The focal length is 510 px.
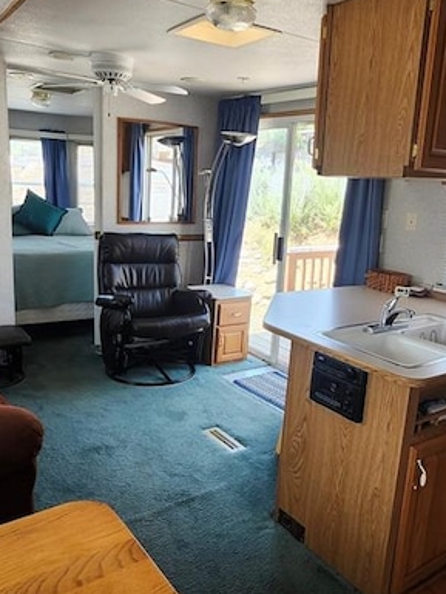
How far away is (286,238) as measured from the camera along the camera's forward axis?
441 cm

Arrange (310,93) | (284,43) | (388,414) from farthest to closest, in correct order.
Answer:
(310,93) > (284,43) > (388,414)

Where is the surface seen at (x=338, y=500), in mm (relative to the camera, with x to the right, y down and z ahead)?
(482, 842, 2115)

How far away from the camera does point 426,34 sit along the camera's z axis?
182 cm

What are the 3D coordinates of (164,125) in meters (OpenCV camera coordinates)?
(-0.56, -1.65, 4.90)

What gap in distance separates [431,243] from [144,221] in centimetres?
289

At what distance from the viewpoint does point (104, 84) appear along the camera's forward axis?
347 cm

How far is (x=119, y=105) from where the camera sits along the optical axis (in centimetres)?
462

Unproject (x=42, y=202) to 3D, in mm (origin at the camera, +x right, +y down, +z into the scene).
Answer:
(-2233, -1175, 6377)

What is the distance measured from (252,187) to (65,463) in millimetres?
2983

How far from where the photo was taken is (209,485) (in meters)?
2.70

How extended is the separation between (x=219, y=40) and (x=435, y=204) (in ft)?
5.05

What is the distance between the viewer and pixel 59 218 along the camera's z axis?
6.24 metres

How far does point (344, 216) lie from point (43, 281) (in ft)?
10.0

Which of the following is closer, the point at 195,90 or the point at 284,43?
the point at 284,43

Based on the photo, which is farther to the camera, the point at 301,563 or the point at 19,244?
the point at 19,244

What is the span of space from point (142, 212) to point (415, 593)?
3.91 meters

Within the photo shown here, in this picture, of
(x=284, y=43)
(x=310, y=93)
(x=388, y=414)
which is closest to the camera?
(x=388, y=414)

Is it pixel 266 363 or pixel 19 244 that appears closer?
pixel 266 363

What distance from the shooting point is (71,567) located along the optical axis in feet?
3.31

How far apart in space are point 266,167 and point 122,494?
313cm

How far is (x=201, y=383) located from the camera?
4055 millimetres

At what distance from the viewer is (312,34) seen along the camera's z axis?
260 centimetres
